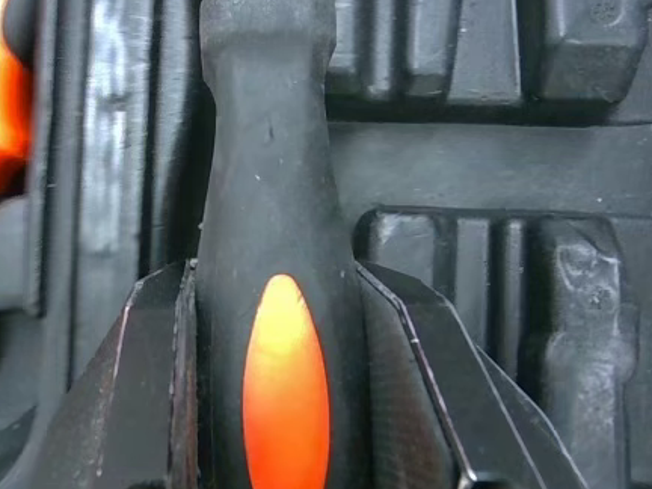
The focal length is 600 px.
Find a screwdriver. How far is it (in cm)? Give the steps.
Position in the image: (264, 100)
Endpoints: (202, 238), (350, 235)
Apparent size = sqrt((350 - 202)**2 + (238 - 235)**2) = 148 px
Actual size ~ 2.0 cm
Distance from the camera = focal length * actual size / apparent size = 600 * 2.0 / 148 = 8.1 cm
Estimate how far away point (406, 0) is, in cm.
11.3
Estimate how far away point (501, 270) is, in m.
0.113
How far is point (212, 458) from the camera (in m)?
0.075
